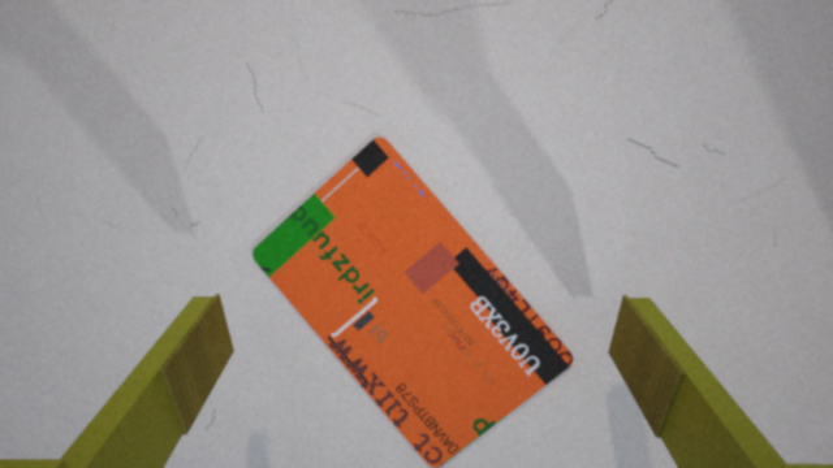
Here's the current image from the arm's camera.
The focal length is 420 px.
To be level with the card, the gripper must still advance 15 millimetres.
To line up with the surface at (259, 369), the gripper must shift left.
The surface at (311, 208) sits 47 millimetres from the gripper's fingertips.
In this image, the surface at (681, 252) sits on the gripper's right.
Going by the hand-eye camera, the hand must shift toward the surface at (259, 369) down.
